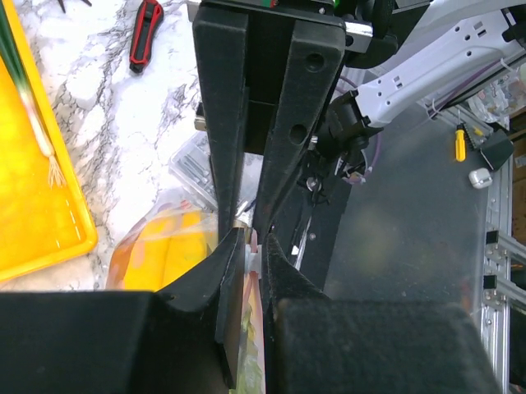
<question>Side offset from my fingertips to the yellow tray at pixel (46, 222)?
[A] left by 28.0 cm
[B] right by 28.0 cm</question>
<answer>[A]</answer>
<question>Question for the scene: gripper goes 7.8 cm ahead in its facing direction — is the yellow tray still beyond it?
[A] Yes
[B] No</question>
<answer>[A]</answer>
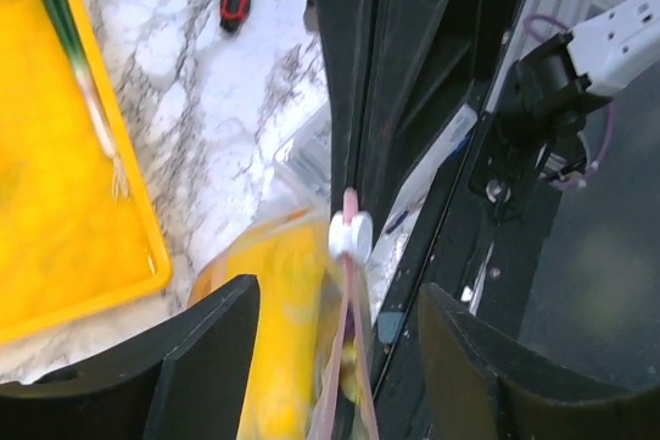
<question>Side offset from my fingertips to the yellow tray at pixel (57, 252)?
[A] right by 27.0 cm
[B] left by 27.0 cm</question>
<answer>[B]</answer>
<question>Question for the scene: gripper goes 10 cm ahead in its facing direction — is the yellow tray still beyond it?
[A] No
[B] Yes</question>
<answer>[B]</answer>
